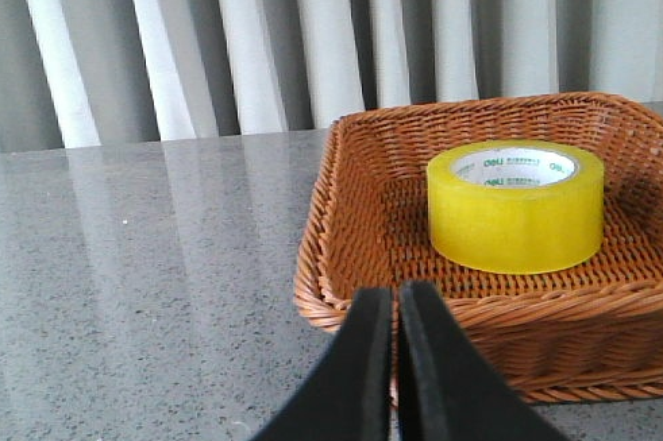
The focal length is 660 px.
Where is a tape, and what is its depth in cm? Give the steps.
Location: (516, 205)
Edges: (428, 207), (602, 207)
Span in the image = 602 - 428 = 174 px
True span ~ 10.7 cm
Distance = focal length * true span / span in the image = 660 * 10.7 / 174 = 40.6 cm
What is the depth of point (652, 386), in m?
0.301
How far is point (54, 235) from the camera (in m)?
0.535
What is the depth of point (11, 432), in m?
0.312
